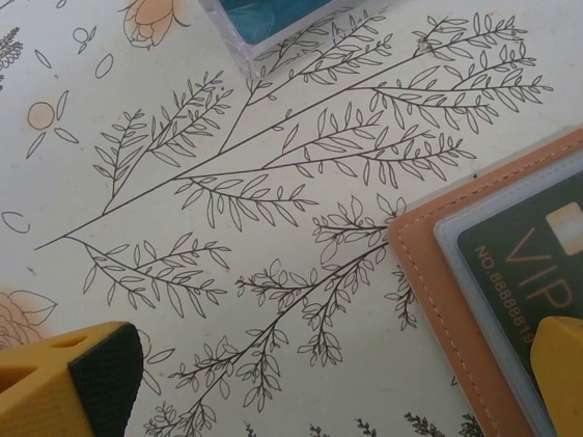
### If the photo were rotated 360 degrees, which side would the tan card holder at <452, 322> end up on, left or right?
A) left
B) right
B

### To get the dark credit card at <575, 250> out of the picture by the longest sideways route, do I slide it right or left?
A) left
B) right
A

